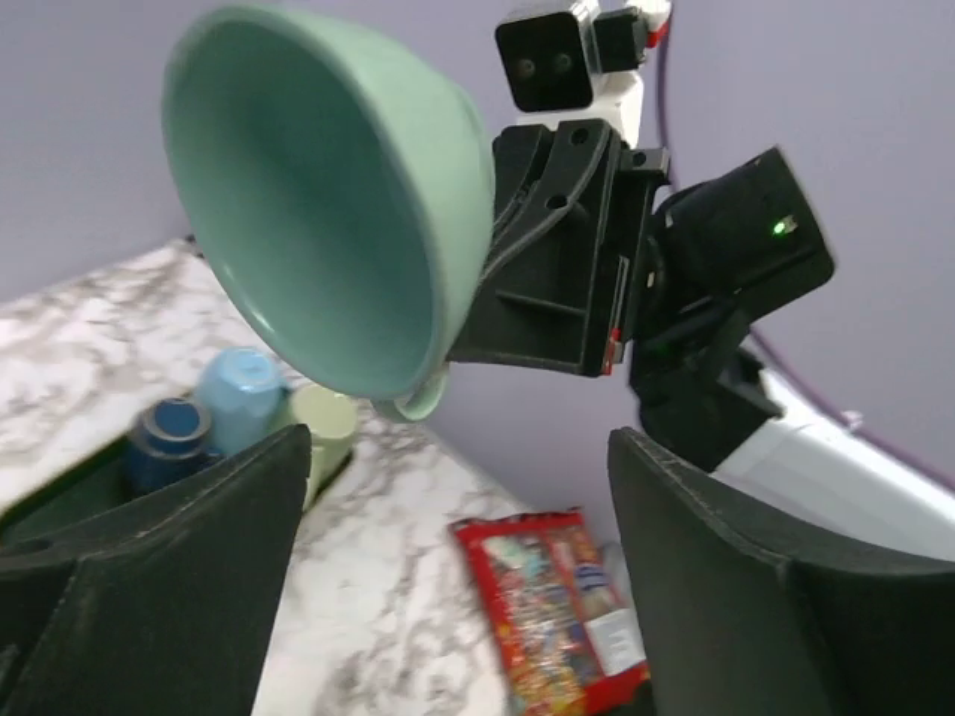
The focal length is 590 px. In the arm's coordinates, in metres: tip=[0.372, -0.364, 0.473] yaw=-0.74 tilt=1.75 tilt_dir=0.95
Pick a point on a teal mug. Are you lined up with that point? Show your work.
Teal mug: pixel (333, 164)
Where the gripper would land if it went straight down: below the picture
Gap right in the picture ≈ -0.057 m
Gap up in the picture ≈ 0.061 m
Picture right, in the arm's axes = (cos(yaw), sin(yaw)) = (cos(-0.74), sin(-0.74)) = (0.738, -0.674)
Picture up, in the arm's axes = (-sin(yaw), cos(yaw)) = (0.674, 0.738)
Move = gap right · picture right + gap up · picture up = -0.057 · (0.738, -0.674) + 0.061 · (0.674, 0.738) = (-0.001, 0.083) m
Goal = tip + move = (0.372, -0.364) + (-0.001, 0.083) = (0.371, -0.281) m
Length of the move = √((-0.001)² + 0.083²) = 0.083 m
Lined up (within 0.02 m)? 0.083 ≥ 0.02, so no
